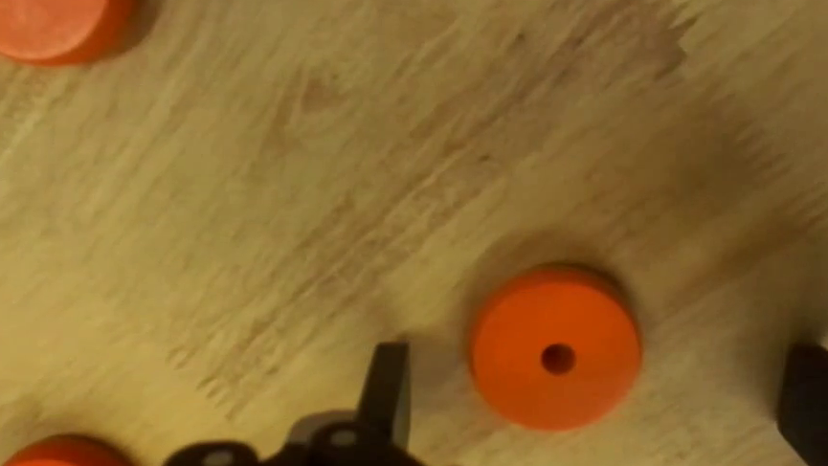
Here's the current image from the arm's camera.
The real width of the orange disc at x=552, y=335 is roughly 36 millimeters.
